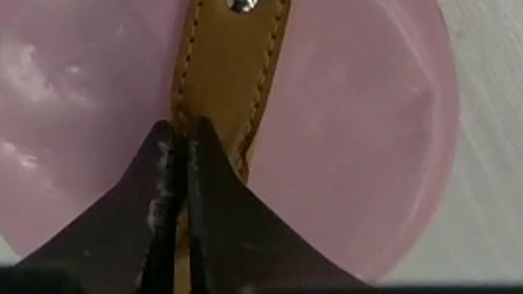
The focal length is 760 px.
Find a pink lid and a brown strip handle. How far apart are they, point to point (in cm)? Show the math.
Pink lid: pixel (59, 88), depth ≈ 15.6 cm
Brown strip handle: pixel (229, 49), depth ≈ 15.0 cm
Gap across the image ≈ 3.6 cm
Depth gap = 15.6 - 15.0 = 0.6 cm
Straight-line distance = sqrt(gap across the image^2 + depth gap^2) = sqrt(3.6^2 + 0.6^2) = 3.6 cm
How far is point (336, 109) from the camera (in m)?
0.155
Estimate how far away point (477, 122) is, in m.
0.172
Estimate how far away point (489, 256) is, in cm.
18.2
